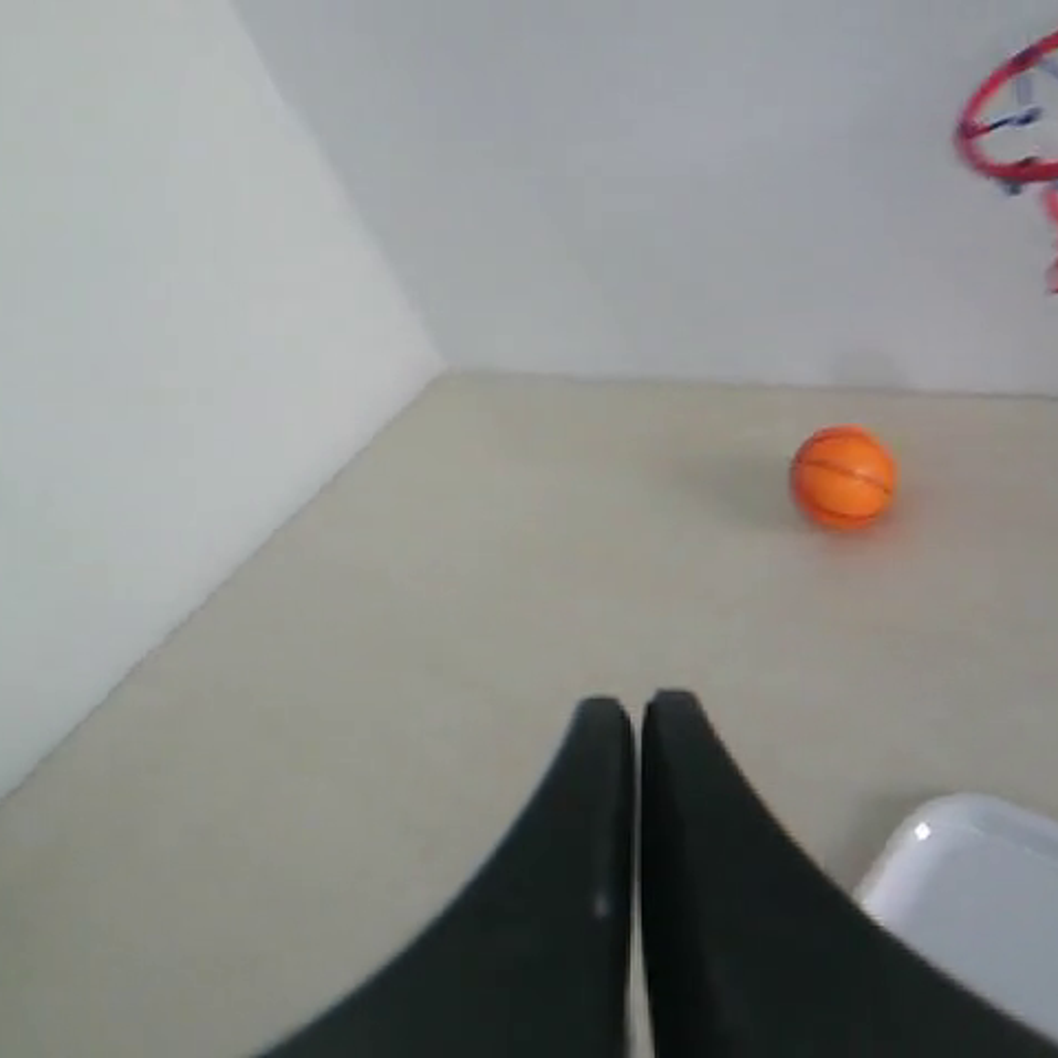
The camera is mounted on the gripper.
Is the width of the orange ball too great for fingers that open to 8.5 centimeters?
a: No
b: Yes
a: No
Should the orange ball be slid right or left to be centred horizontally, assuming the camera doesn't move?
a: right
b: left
b: left
